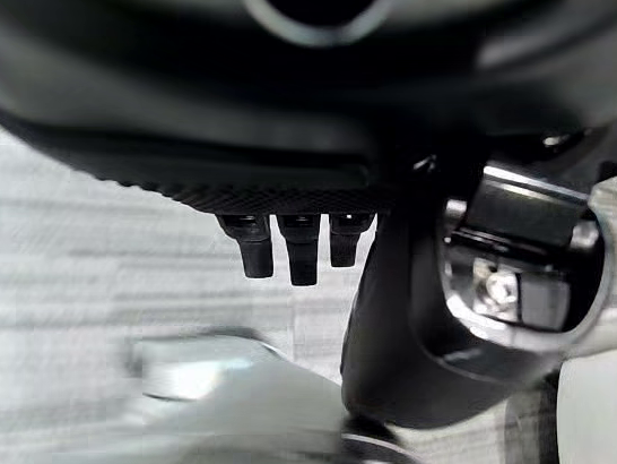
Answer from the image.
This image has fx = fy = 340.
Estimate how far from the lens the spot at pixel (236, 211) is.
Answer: ~9.1 cm
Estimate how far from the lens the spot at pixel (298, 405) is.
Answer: ~12.5 cm
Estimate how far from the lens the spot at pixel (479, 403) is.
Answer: ~7.5 cm
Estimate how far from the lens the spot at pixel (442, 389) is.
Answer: ~7.3 cm
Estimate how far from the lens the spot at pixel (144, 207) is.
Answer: ~59.6 cm
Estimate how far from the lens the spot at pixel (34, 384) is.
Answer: ~51.9 cm
